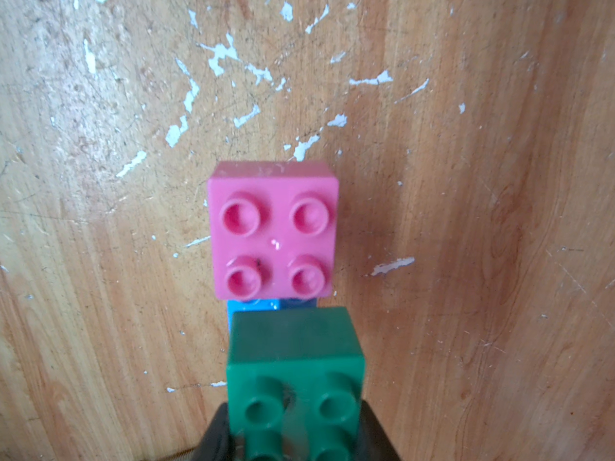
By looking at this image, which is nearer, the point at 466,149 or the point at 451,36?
the point at 451,36

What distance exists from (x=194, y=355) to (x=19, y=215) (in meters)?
0.12

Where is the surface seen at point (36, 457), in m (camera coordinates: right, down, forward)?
(-0.198, 0.155, 0.229)

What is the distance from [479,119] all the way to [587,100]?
0.06m

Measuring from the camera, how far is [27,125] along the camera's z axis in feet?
0.49

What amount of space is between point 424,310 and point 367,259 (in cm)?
5.9

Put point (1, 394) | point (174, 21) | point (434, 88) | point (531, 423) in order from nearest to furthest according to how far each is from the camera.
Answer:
point (174, 21)
point (434, 88)
point (1, 394)
point (531, 423)

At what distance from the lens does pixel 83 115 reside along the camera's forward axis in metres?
0.15

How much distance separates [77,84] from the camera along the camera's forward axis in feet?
0.48

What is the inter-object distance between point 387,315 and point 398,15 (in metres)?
0.16

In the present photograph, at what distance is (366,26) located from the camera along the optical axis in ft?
0.51

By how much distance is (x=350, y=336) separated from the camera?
81mm

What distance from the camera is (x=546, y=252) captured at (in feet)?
0.73

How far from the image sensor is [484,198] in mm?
200

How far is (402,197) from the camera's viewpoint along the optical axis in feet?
0.63

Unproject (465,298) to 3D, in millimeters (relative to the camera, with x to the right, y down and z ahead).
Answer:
(108, 44, 228)

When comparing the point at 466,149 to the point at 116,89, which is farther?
the point at 466,149

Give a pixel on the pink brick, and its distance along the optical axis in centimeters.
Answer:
[272,229], 8.2 centimeters
